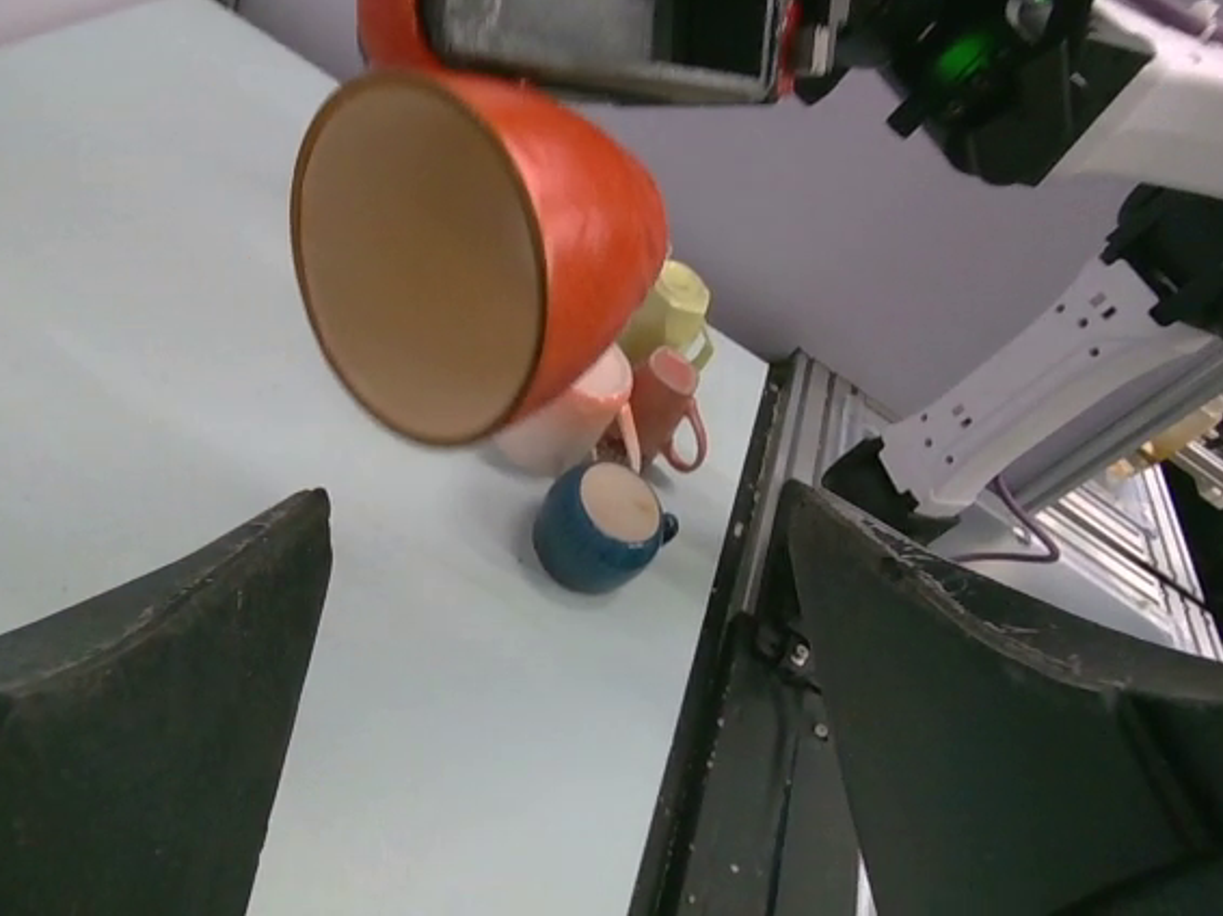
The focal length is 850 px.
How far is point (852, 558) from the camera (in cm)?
11.5
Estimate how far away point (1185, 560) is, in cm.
106.1
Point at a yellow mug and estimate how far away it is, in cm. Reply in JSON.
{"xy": [670, 320], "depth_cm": 68.1}
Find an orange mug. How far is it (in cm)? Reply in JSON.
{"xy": [482, 236], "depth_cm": 13.7}
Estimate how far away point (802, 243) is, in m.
0.866
